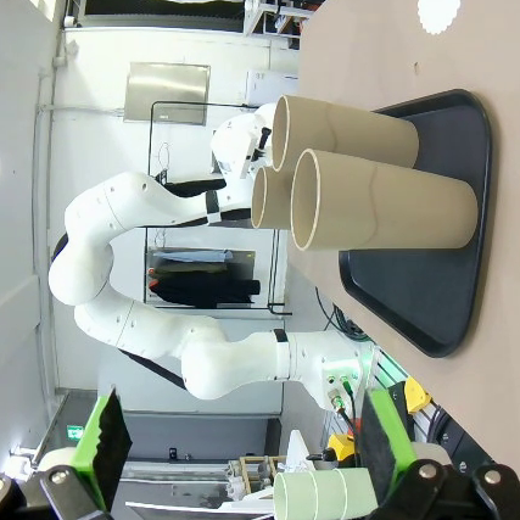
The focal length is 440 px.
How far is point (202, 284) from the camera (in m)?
4.220
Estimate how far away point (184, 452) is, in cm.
471.6
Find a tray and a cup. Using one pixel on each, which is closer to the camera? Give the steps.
Tray: pixel (419, 291), depth ≈ 45.0 cm
Cup: pixel (351, 202), depth ≈ 32.9 cm
Compare the depths: 32.9 < 45.0
Closer: cup
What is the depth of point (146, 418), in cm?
465.2
